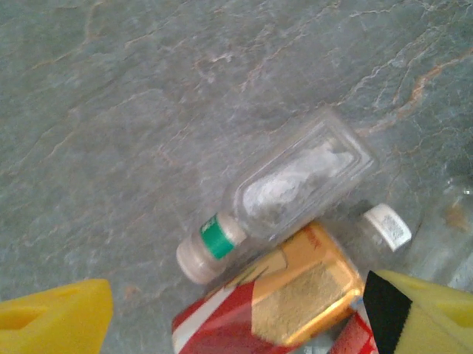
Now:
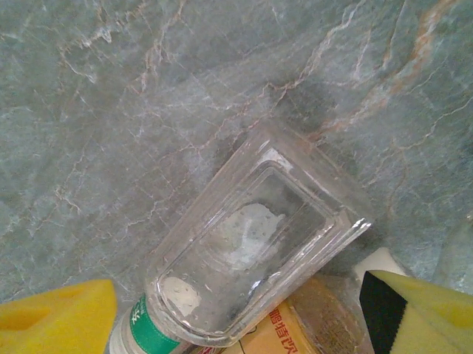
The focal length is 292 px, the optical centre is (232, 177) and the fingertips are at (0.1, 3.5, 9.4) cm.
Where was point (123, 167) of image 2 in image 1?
[212, 138]
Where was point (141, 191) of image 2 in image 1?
[220, 156]
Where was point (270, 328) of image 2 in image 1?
[304, 237]
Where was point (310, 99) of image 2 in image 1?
[346, 114]
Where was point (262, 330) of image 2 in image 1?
[298, 239]
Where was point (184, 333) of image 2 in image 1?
[247, 228]
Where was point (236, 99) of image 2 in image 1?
[300, 107]
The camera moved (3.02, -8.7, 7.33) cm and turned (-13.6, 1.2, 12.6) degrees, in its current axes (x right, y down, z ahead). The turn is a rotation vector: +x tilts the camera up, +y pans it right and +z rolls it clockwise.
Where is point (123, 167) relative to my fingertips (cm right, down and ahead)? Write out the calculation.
Match in image 1: (212, 138)
Lens distortion: small
With the camera's turn undone = (212, 138) rotated by (13.6, -1.2, -12.6) degrees = (188, 71)
Shift in y = 71 − 167 = -96 px
Pixels from centre = 71 − 177 = -106 px
Depth = (focal length × move down − pixels from centre × move ahead) ÷ shift = (292 × (-8.7) − (-106) × 7.33) ÷ (-96) = (-2540.4 − (-776.98)) ÷ (-96) = -1763.42 ÷ (-96) = 18.4 cm
Right of the camera = (x − centre x) × depth ÷ focal length = (123 − 232) × 18.4 ÷ 292 = -6.9 cm
Down from the camera = (y − centre y) × depth ÷ focal length = (167 − 177) × 18.4 ÷ 292 = -0.6 cm
Offset = (right, down, depth) − fingertips = (-6.9, -0.6, 18.4) − (0.1, 3.5, 9.4) = (-7.0, -4.1, 9.0) cm
Between the fingers? no
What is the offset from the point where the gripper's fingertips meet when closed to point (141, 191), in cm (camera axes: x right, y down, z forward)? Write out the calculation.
Match in image 1: (220, 156)
Lens distortion: small
With the camera's turn undone = (220, 156) rotated by (13.6, -1.2, -12.6) degrees = (201, 88)
Shift in y = 88 − 191 = -103 px
Pixels from centre = 88 − 177 = -89 px
Depth = (focal length × move down − pixels from centre × move ahead) ÷ shift = (292 × (-8.7) − (-89) × 7.33) ÷ (-103) = (-2540.4 − (-652.37)) ÷ (-103) = -1888.03 ÷ (-103) = 18.3 cm
Right of the camera = (x − centre x) × depth ÷ focal length = (141 − 232) × 18.3 ÷ 292 = -5.7 cm
Down from the camera = (y − centre y) × depth ÷ focal length = (191 − 177) × 18.3 ÷ 292 = 0.9 cm
Offset = (right, down, depth) − fingertips = (-5.7, 0.9, 18.3) − (0.1, 3.5, 9.4) = (-5.8, -2.6, 8.9) cm
Between the fingers? no
